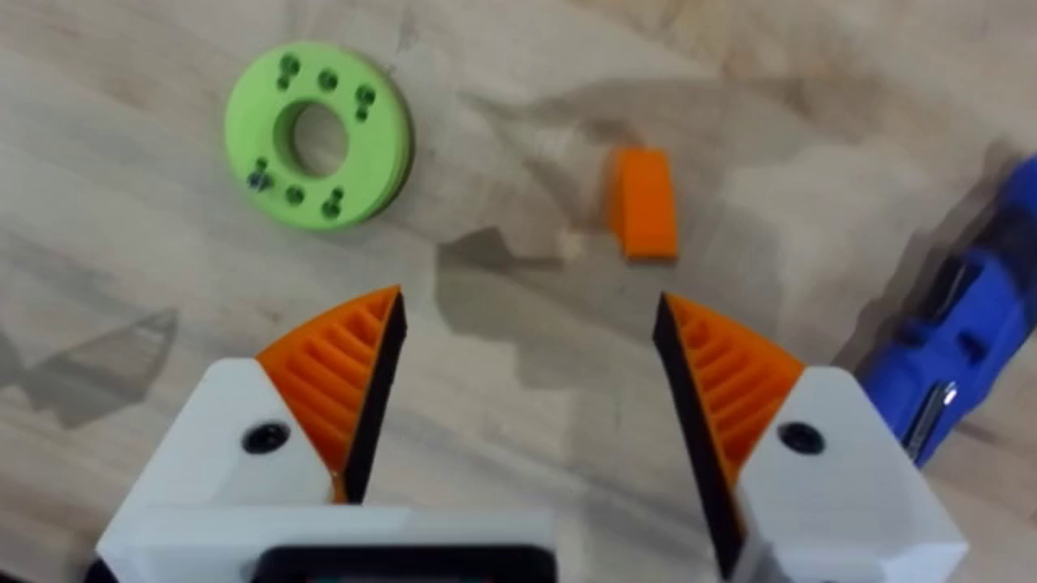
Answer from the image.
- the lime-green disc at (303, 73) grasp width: 90 mm
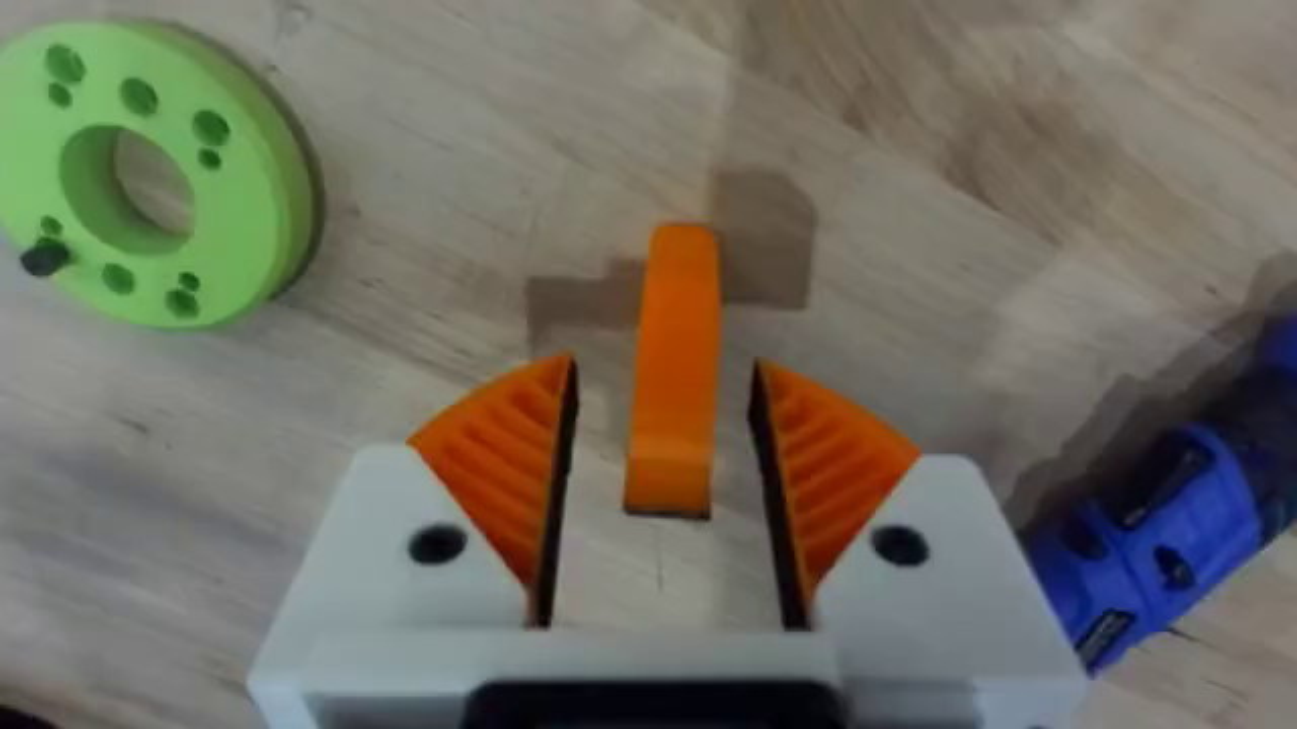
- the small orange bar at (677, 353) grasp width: 20 mm
